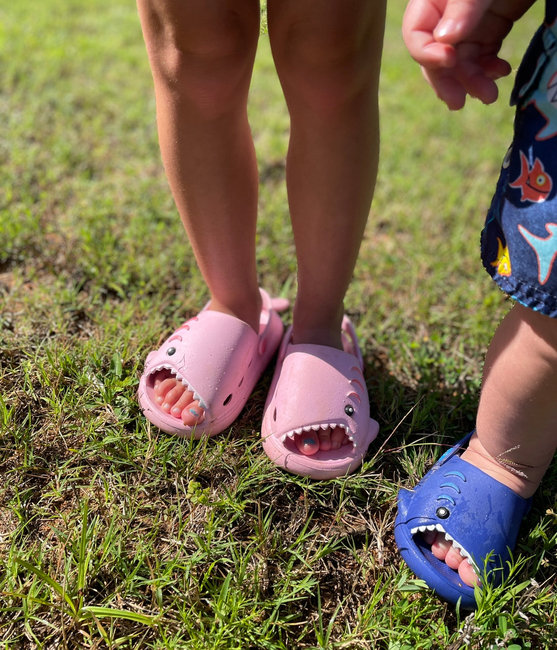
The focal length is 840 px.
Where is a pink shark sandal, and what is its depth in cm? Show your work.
Position in the image: (318, 405)
Edge pixels: (312, 477), (344, 316)
Size in pixels = √((344 - 312)² + (477 - 316)²) = 164 px
True size ≈ 14.1 cm
Depth = focal length · true size / size in pixels = 840 · 14.1 / 164 = 72.2 cm
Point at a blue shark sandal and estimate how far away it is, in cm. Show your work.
Position in the image: (459, 523)
Edge pixels: (445, 599), (472, 432)
Size in pixels = √((472 - 445)² + (599 - 432)²) = 169 px
True size ≈ 13.4 cm
Depth = focal length · true size / size in pixels = 840 · 13.4 / 169 = 66.6 cm
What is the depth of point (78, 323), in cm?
85.9
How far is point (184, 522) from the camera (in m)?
0.675
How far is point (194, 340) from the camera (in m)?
0.733
